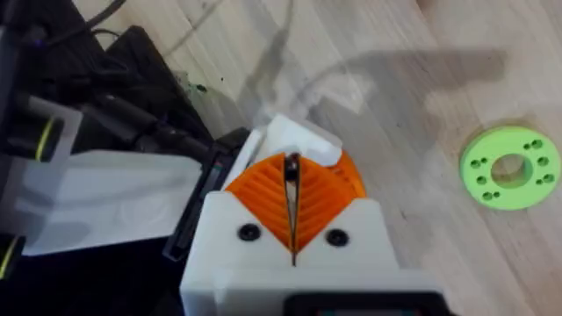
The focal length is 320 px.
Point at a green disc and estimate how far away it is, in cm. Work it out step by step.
Location: (510, 194)
Endpoints: (510, 126), (510, 209)
Apparent span = 209 - 126 = 83 px
Real span: about 8.9 cm
Depth = focal length * real span / apparent span = 320 * 8.9 / 83 = 34.3 cm
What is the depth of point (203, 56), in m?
0.408
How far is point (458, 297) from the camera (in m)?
0.400
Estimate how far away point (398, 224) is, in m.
0.397
